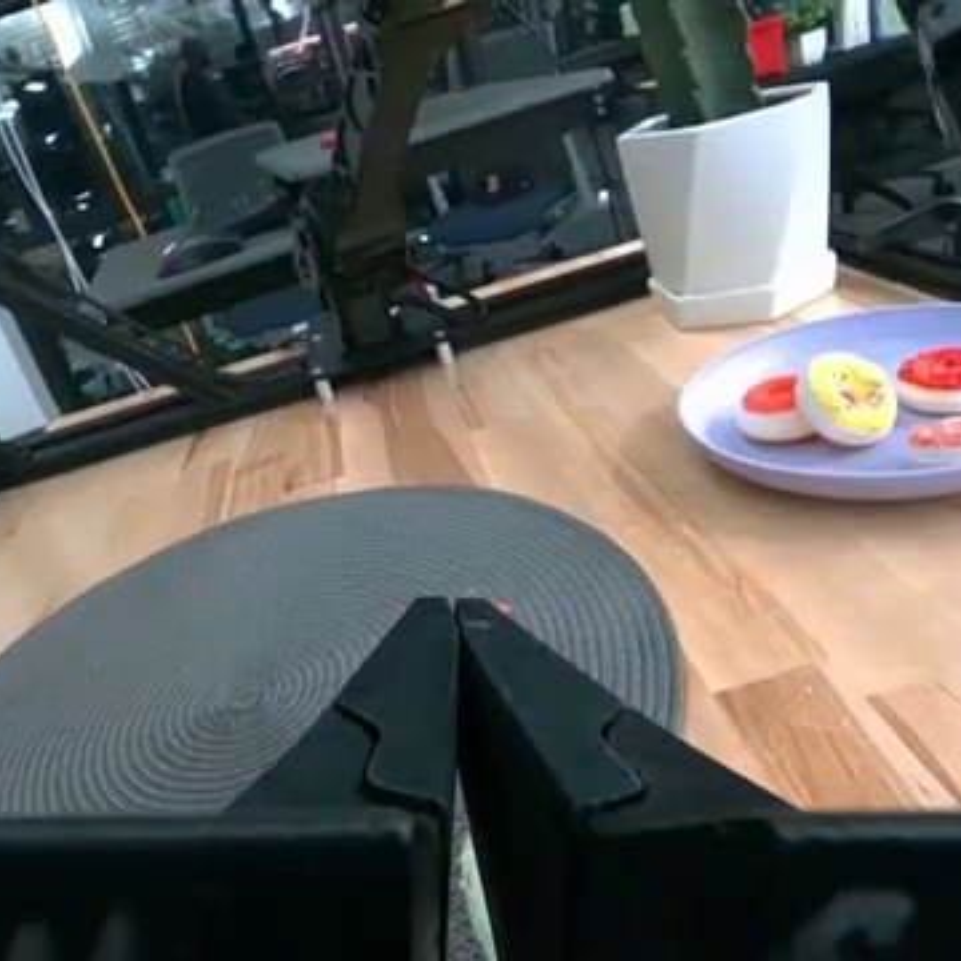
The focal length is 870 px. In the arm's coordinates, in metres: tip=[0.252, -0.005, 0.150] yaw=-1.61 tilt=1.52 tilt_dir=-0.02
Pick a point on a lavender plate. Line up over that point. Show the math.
Lavender plate: at (810, 468)
Where the gripper would land: below the image
Offset right in the image ~ 0.156 m
Offset up in the image ~ 0.290 m
Image right, in the arm's axes = (cos(yaw), sin(yaw)) = (cos(-1.61), sin(-1.61)) = (-0.039, -0.999)
Image up, in the arm's axes = (-sin(yaw), cos(yaw)) = (0.999, -0.039)
Move = offset right * image right + offset up * image up = 0.156 * (-0.039, -0.999) + 0.290 * (0.999, -0.039) = (0.284, -0.167) m
New position = tip + move = (0.252, -0.005) + (0.284, -0.167) = (0.536, -0.172) m
Distance to move = sqrt(0.284**2 + (-0.167)**2) = 0.329 m
Lined up before the move (within 0.02 m)? 0.329 >= 0.02, so no
